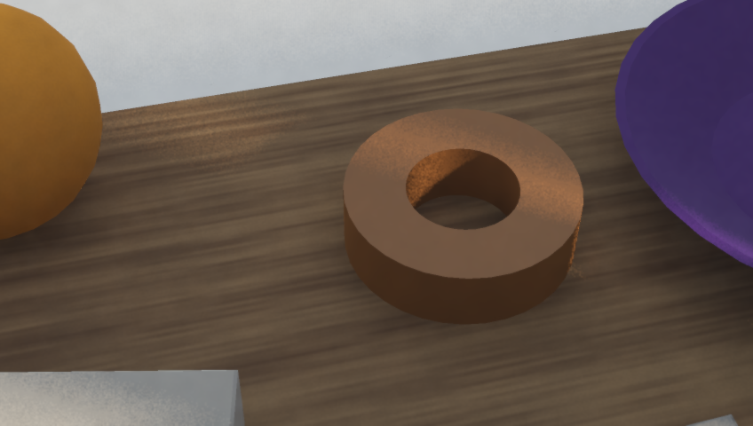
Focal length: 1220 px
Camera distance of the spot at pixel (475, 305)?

about 12.7 in

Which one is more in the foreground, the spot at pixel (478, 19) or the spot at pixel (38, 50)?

the spot at pixel (38, 50)

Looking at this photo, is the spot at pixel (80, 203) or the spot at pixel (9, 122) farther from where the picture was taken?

the spot at pixel (80, 203)

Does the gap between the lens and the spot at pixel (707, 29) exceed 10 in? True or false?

true

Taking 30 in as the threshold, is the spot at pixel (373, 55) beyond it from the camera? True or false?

true

